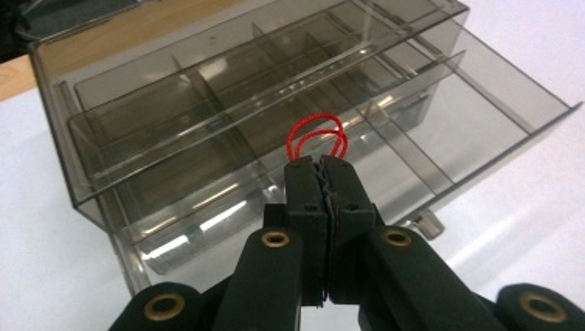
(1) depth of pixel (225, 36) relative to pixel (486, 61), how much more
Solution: Approximately 2.7 inches.
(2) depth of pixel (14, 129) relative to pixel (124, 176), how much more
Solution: Approximately 6.1 inches.
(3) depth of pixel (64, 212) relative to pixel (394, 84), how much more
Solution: Approximately 1.3 inches.
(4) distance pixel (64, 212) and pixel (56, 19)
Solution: Roughly 63.8 inches.
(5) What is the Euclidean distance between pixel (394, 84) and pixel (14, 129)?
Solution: Straight line: 13.1 inches.
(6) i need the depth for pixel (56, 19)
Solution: I'd say 57.2 inches.
